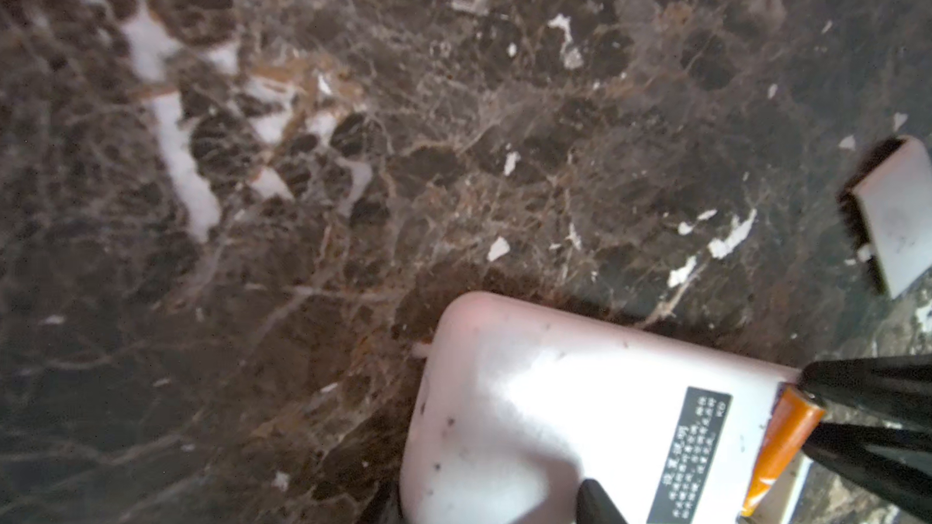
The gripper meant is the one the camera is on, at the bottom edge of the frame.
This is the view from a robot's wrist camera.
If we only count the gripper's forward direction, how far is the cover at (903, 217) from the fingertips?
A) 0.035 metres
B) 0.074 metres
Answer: B
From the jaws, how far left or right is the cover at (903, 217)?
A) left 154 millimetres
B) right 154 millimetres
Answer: B
